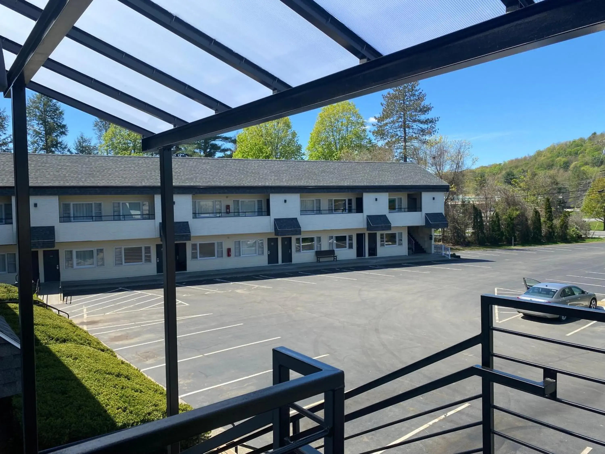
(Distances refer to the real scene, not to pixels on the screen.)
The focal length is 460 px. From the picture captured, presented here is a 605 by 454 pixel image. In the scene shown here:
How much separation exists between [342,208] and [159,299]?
720 inches

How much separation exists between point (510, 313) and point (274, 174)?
20009 mm

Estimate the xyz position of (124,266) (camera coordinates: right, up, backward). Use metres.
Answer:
(-10.95, -2.42, -28.12)

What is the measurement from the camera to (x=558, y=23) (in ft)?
8.21

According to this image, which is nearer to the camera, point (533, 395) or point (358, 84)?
point (358, 84)

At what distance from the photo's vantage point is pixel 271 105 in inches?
174

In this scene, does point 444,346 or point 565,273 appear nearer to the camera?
point 444,346

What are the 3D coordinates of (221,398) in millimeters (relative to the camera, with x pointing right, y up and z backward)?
(-1779, -3773, -10055)

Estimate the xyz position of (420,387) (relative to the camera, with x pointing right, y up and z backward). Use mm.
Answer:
(883, -1199, -3416)

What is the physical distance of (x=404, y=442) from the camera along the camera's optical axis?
3676mm

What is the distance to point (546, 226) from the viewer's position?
47969 millimetres

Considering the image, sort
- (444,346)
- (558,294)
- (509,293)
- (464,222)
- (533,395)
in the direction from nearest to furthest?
(533,395), (444,346), (558,294), (509,293), (464,222)

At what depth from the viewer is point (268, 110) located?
4.46 meters

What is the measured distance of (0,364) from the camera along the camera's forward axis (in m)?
4.91

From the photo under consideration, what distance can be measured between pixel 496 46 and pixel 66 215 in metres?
28.8

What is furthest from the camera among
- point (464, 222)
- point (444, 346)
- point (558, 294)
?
point (464, 222)

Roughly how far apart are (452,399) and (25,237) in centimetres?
889

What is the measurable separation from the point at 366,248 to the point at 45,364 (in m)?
30.1

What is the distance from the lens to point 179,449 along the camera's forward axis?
535cm

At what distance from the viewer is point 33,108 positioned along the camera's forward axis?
53.4 meters

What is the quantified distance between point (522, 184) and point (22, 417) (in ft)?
197

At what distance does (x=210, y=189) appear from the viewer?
30.0 m

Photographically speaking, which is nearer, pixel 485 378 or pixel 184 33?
pixel 485 378
